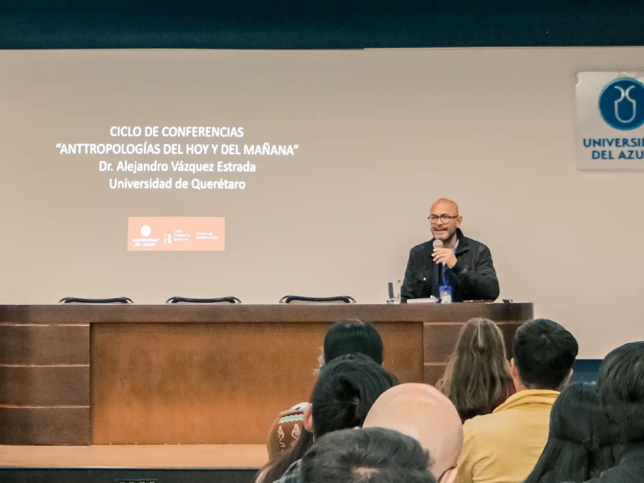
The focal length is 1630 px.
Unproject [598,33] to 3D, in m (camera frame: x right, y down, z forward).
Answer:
(1.98, -1.51, 12.03)

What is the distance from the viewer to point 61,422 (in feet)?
27.6

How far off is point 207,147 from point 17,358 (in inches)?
145

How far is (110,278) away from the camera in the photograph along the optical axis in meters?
11.7

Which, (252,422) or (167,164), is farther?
(167,164)

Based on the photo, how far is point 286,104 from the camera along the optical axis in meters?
11.8

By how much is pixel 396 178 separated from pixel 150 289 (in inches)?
76.8

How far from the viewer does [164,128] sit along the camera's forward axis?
11.8 metres

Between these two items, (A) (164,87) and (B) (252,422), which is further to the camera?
(A) (164,87)

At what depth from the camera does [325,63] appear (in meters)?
11.9

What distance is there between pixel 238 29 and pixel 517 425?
762 centimetres

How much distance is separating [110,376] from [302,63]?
4000mm

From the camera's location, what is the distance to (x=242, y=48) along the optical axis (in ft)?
38.9

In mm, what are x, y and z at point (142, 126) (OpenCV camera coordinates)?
(-1306, -840, 11772)

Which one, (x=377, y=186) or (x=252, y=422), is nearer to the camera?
(x=252, y=422)

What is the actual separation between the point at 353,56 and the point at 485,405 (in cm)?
674

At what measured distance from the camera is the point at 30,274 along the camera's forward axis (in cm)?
1172

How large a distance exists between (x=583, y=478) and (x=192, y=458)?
175 inches

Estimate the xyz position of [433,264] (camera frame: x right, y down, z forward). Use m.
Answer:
(0.63, 0.13, 9.38)

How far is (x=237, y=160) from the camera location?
1179 cm

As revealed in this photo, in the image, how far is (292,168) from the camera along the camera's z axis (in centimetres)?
1182
